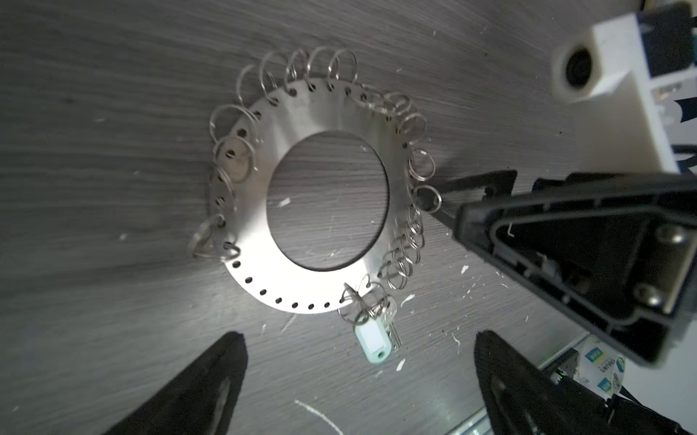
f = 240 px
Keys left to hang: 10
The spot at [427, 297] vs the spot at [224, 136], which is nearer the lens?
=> The spot at [224, 136]
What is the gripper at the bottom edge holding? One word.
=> Nothing
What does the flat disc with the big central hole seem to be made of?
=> Shiny metal
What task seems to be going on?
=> Handling keys on a ring holder
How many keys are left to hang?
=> There are 10 keys left to hang.
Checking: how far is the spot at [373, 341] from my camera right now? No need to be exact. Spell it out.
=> Nineteen centimetres
